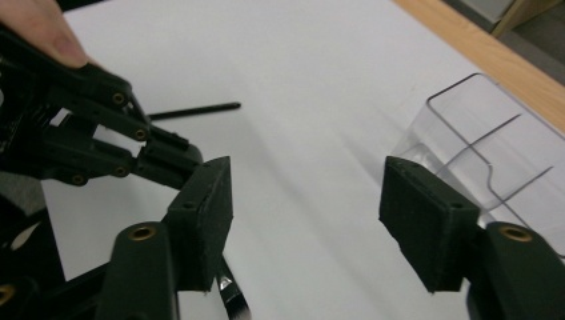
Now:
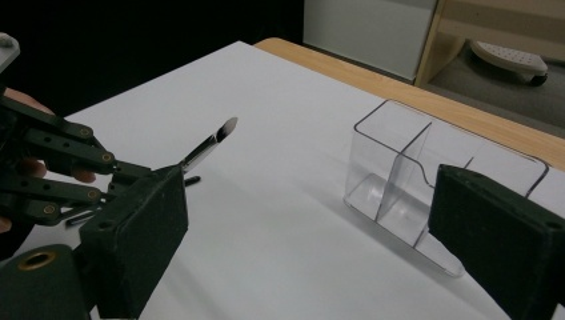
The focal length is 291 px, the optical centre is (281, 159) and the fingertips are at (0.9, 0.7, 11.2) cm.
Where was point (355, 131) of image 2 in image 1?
[426, 105]
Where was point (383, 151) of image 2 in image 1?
[451, 136]
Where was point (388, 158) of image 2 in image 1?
[454, 145]
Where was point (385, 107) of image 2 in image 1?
[472, 81]
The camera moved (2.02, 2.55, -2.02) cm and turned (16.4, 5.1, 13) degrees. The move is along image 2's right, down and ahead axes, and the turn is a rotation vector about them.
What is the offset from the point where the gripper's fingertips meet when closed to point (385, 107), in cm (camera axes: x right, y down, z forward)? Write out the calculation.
Match in image 1: (472, 81)
Lens distortion: small
Corrected for the turn = (472, 81) rotated by (-16.4, -5.1, -13) degrees = (418, 133)
Shift in x = 418 - 385 = 33 px
Pixels from centre = 418 - 281 = 137 px
Depth = (focal length · move right - pixels from centre · move ahead) / shift = (291 · 2.02 - 137 · (-2.02)) / 33 = (587.82 - (-276.74)) / 33 = 864.56 / 33 = 26.2 cm
Right of the camera = (x - centre x) · depth / focal length = (385 - 281) · 26.2 / 291 = 9.4 cm
Down from the camera = (y - centre y) · depth / focal length = (107 - 159) · 26.2 / 291 = -4.7 cm
From the fingertips = (right, down, depth) - fingertips = (9.4, -4.7, 26.2) - (0.9, 0.7, 11.2) = (8.5, -5.4, 15.0) cm
Between the fingers? no
